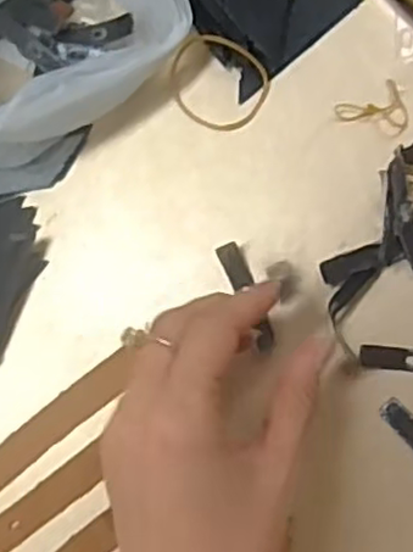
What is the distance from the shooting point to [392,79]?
37.0 cm

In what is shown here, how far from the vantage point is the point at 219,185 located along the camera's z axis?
0.38 m

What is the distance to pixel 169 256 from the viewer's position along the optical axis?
1.245ft

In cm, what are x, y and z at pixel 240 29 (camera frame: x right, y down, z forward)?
(1.6, -11.2, 36.7)

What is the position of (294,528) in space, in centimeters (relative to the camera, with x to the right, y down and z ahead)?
(3.9, 11.3, 35.9)

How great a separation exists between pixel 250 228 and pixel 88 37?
4.79 inches

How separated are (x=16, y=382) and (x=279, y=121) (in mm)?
177

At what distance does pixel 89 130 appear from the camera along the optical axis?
0.39 metres

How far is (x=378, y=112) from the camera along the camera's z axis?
36.8 cm

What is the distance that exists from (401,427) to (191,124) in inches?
6.67

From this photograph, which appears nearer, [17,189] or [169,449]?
[169,449]

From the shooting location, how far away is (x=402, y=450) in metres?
0.36

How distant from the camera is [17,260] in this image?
379mm

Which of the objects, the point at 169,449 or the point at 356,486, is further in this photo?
the point at 356,486

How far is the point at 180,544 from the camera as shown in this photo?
0.28 meters

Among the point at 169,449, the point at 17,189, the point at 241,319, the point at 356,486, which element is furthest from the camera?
the point at 17,189

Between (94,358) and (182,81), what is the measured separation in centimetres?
13.9

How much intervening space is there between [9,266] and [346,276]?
0.511 ft

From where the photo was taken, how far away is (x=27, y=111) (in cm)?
34.6

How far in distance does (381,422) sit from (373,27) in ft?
0.59

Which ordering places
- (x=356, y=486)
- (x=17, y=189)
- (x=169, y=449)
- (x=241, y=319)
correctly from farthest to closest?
(x=17, y=189) → (x=356, y=486) → (x=241, y=319) → (x=169, y=449)

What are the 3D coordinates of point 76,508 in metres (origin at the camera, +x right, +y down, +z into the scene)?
(-0.061, 0.109, 0.378)
